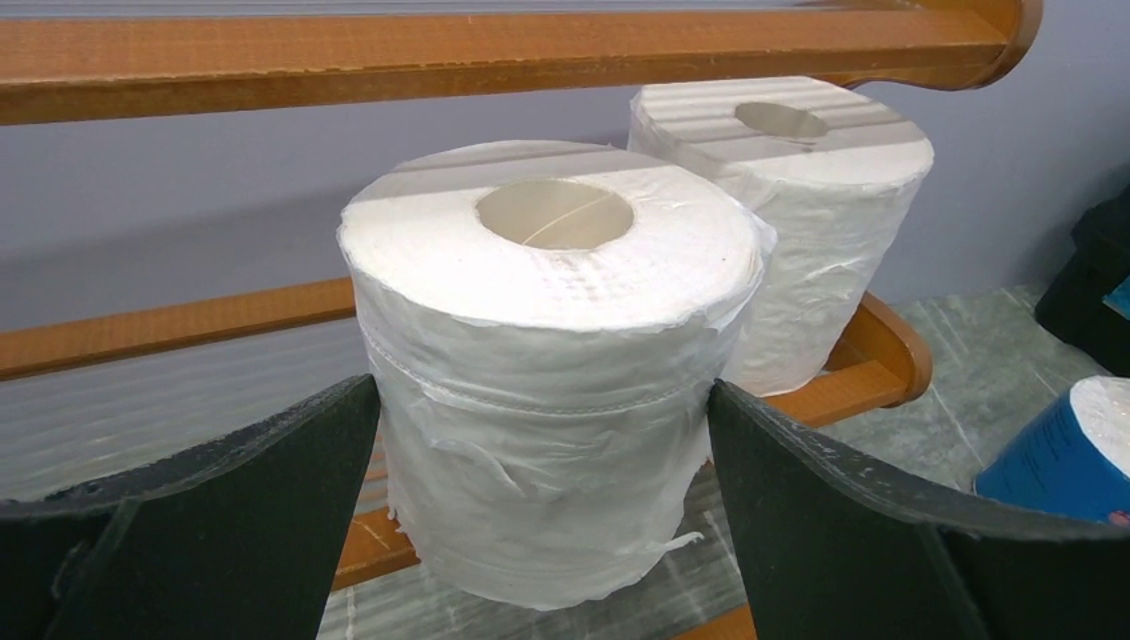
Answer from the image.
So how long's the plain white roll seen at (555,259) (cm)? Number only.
13.1

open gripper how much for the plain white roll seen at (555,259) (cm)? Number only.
8.2

